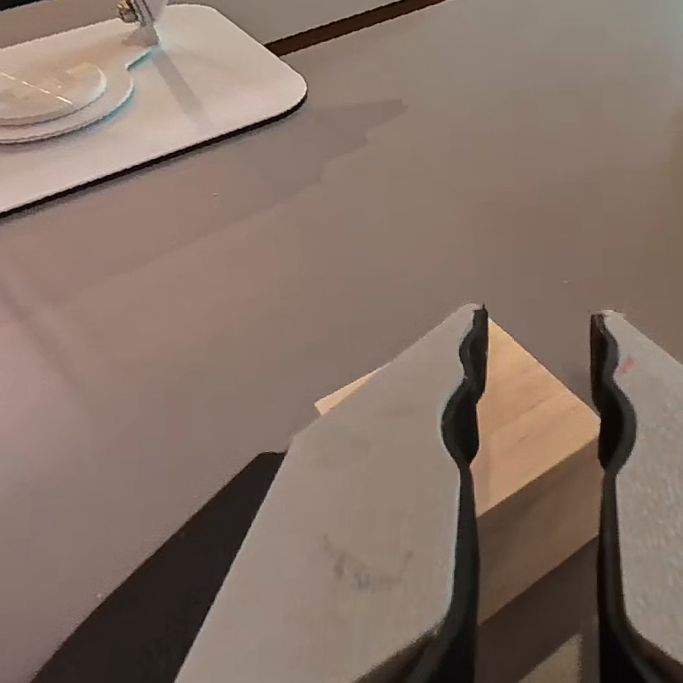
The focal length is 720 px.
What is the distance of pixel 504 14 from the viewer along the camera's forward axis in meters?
0.441

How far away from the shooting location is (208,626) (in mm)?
77

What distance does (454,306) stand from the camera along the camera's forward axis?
0.267 metres

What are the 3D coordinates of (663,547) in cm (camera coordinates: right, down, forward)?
(3.6, 2.3, 7.3)

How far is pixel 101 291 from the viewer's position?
0.313m

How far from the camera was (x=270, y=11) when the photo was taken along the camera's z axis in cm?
48.9

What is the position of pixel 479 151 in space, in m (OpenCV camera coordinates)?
(0.067, -0.090, 0.339)

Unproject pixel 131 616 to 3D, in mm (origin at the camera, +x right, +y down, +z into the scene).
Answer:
(-20, 28, 80)

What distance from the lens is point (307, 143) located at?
369mm

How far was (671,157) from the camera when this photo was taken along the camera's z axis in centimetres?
30.8

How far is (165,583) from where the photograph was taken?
8.3 cm

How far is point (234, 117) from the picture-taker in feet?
1.272
